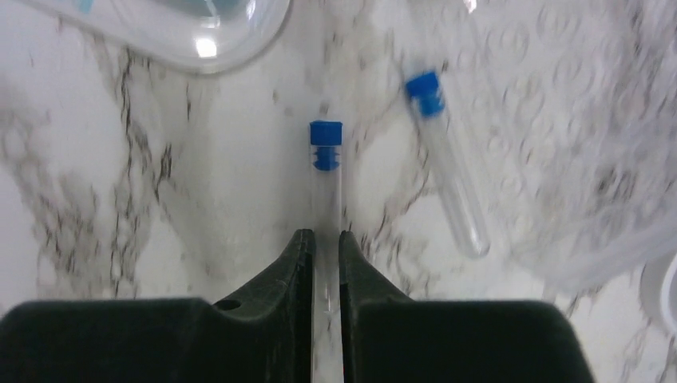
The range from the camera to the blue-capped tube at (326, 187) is 15.0 centimeters.
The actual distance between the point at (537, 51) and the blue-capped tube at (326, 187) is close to 10.6 centimeters.
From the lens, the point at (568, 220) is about 16.2 centimeters away.
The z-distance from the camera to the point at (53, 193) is 14.2 centimeters.
